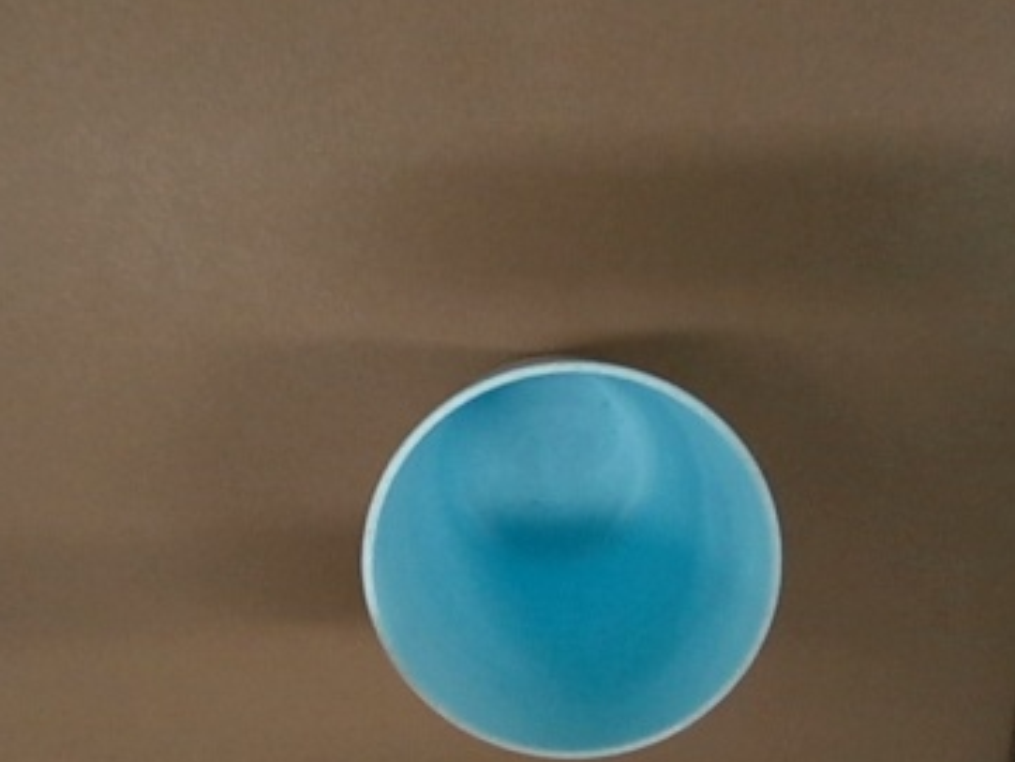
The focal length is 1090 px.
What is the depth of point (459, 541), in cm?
27.8
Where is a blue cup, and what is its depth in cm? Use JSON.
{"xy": [572, 544], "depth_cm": 28.3}
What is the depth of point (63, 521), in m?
0.293
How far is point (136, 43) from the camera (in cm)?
26.4
